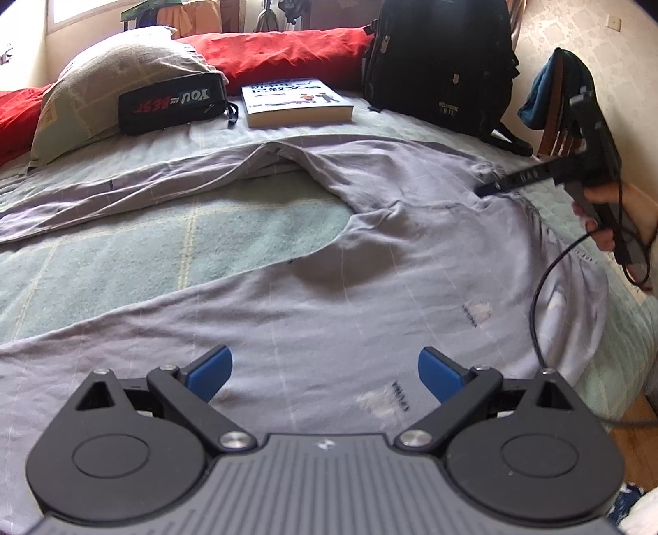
Judging by depth only, is the spot at pixel (159, 336) nearer to the viewer than the pale green checked blanket at (123, 247)?
(1) No
(2) Yes
2

Is the spot at pixel (209, 240) less than 57 cm away from where the picture was taken?
(1) Yes
(2) No
1

How far from the spot at pixel (512, 157) is the spot at pixel (159, 336)?
(1) 139.4 cm
(2) 66.5 cm
2

Depth of the spot at pixel (116, 266) from the viewer?
(1) 93.8 cm
(2) 20.8 cm
(3) 199.4 cm
(4) 44.1 cm
2

How far away does the spot at pixel (365, 191) sit from the point where this was shot?
(1) 6.3 cm
(2) 29.1 cm
(3) 13.5 cm
2

